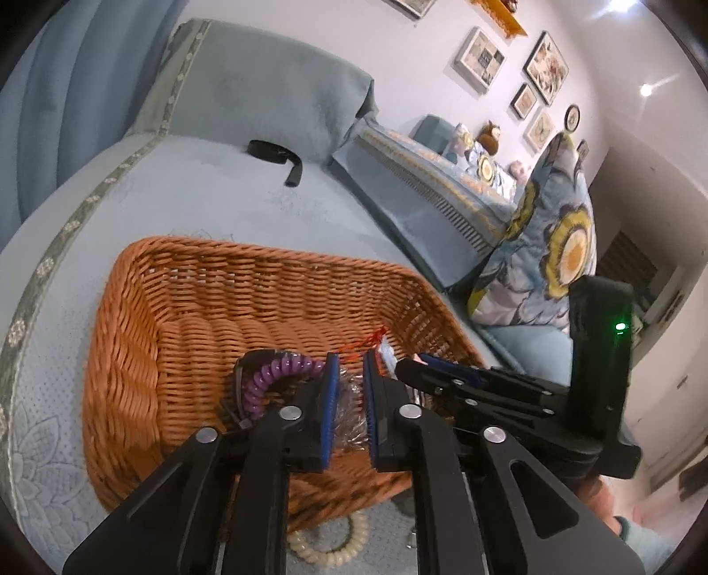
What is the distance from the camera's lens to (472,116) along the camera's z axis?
123.7cm

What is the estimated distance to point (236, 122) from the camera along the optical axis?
723 millimetres

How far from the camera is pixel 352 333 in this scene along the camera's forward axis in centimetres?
26.7

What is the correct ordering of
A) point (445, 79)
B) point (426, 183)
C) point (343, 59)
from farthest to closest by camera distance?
point (445, 79)
point (343, 59)
point (426, 183)

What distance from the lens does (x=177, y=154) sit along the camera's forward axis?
19.61 inches

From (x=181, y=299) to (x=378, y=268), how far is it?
189 mm

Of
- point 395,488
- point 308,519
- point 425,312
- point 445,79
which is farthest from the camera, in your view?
point 445,79

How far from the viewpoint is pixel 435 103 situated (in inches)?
44.32

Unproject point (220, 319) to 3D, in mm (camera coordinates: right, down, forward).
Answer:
(-111, 22, 207)

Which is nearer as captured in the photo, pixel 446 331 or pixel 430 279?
pixel 446 331

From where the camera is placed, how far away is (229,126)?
2.359 ft

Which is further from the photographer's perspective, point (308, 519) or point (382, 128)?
point (382, 128)

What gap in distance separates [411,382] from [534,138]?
221.8 centimetres

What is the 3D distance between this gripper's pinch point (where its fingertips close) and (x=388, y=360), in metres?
0.120

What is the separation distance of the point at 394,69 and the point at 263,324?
4.271 ft

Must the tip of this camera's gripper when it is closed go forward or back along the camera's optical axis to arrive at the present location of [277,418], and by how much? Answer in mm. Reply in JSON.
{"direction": "back", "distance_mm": 57}

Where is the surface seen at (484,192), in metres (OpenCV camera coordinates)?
(0.307, -0.236, 0.557)

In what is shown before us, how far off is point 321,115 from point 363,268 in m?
0.859

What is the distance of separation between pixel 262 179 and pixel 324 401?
58.7cm

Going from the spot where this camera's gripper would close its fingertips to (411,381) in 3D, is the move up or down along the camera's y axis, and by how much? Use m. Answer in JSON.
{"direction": "down", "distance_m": 0.028}

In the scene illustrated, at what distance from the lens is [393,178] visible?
0.705m

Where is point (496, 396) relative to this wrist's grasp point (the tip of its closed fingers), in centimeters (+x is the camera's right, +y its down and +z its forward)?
(8.4, 2.6, 0.5)

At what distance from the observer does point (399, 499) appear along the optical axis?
0.160m

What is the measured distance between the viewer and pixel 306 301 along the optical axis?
248 millimetres

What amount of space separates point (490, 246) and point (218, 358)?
0.483 meters

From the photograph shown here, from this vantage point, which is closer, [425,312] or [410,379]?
[410,379]

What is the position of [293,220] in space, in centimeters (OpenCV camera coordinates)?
(-10.2, -12.1, 44.3)
